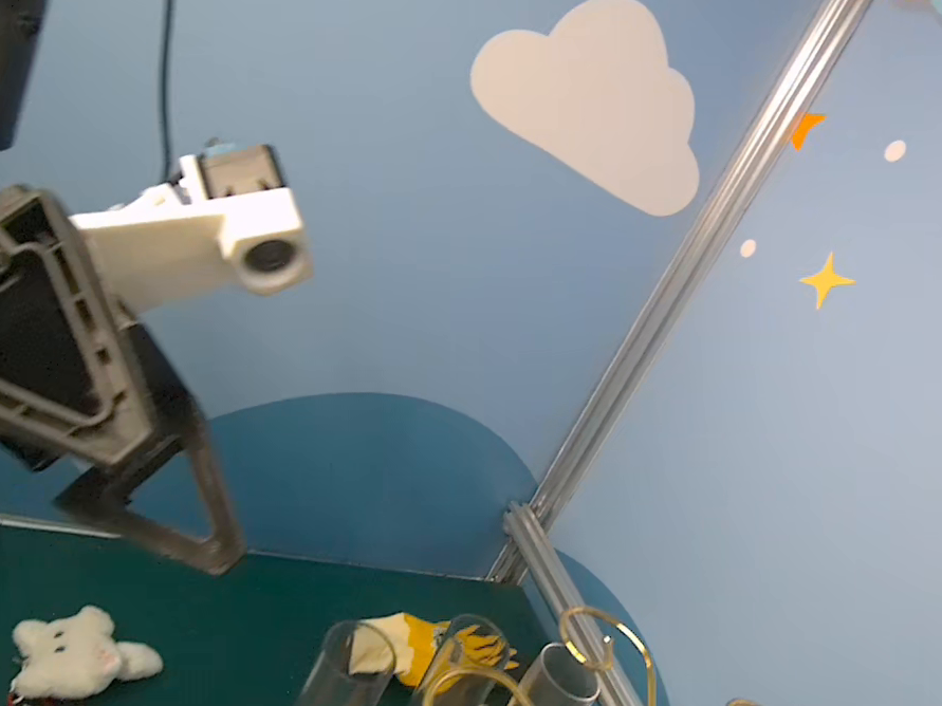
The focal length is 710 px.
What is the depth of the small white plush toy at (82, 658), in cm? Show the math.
Physical size ≈ 6.3 cm
Endpoints: (72, 616), (91, 695)
Size in the image = √((91 − 72)² + (695 − 616)²) = 81 px
Depth = focal length × physical size ÷ size in the image = 710 × 6.3 ÷ 81 = 55.2 cm
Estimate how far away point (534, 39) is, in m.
0.698
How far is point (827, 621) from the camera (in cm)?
67.5
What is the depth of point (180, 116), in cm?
61.5
